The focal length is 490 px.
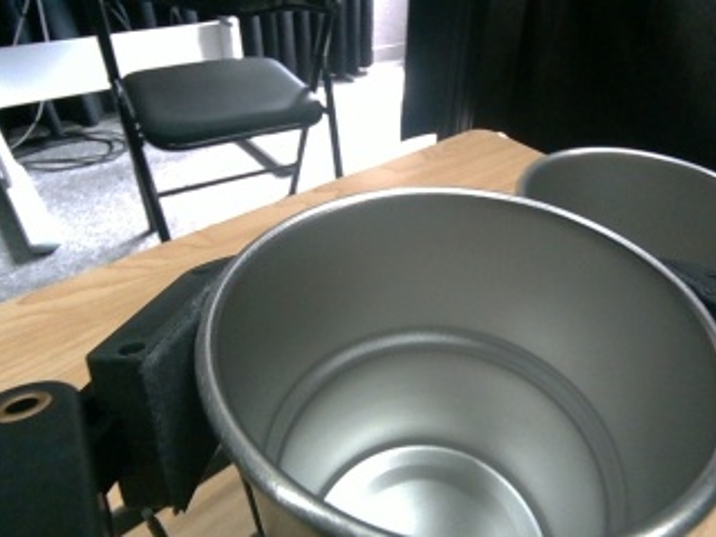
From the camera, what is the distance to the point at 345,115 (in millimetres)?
2028

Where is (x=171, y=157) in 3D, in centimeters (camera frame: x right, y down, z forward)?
(-63.1, -37.8, 172.4)

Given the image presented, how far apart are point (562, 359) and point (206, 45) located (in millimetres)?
1856

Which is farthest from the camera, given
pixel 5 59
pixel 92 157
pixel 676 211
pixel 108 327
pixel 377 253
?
pixel 92 157

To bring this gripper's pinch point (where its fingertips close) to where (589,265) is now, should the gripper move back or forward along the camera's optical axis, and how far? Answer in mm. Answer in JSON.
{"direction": "back", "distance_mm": 25}

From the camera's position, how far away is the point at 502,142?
0.544 meters

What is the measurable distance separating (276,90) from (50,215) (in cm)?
84.3

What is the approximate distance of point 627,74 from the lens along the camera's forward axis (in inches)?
45.19

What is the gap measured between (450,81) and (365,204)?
1422 millimetres

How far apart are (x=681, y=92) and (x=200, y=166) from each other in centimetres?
142.1

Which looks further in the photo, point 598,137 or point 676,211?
point 598,137

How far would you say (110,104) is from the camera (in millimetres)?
1917

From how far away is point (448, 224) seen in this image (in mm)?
94

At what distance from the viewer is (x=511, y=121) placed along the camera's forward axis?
1528mm

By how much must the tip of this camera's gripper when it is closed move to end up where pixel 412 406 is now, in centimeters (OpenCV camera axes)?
(-0.7, 2.6, 0.6)

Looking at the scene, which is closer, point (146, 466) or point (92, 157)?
point (146, 466)

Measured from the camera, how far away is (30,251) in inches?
53.60

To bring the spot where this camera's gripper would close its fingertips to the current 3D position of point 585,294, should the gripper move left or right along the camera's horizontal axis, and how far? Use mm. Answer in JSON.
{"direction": "right", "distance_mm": 23}

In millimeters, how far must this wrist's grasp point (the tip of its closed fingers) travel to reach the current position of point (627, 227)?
114

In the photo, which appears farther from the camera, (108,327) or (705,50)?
(705,50)

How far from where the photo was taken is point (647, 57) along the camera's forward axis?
1089 mm

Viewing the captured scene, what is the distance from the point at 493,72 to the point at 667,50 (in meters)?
0.467

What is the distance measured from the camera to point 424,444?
0.121m

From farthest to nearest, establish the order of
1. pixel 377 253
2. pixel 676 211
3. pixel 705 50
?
pixel 705 50 → pixel 676 211 → pixel 377 253

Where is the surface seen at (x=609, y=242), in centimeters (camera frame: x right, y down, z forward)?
(4.5, -0.5, 8.3)

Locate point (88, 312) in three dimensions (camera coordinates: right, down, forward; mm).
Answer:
(-175, 29, 335)
